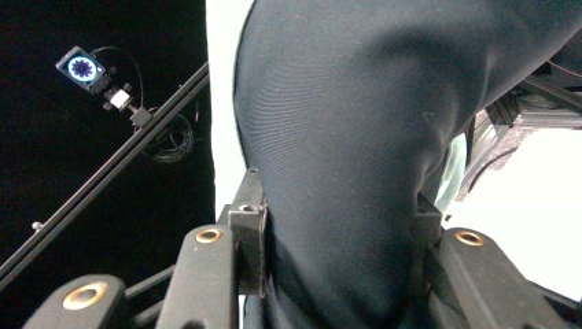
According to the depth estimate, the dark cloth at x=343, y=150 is 6 centimeters from the camera.
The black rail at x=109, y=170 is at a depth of 78 centimeters.
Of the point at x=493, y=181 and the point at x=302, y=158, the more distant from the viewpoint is the point at x=493, y=181.
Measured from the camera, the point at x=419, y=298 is 7 centimeters away.
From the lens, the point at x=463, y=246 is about 7 centimeters away.
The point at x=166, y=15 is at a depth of 78 centimeters.
